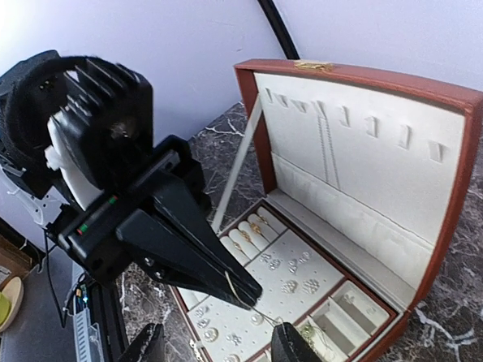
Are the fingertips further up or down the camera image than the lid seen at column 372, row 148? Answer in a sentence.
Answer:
The fingertips are further down in the camera image.
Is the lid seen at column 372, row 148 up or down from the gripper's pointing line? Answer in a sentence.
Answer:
Move up.
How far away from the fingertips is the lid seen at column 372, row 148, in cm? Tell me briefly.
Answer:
Roughly 16.5 cm.
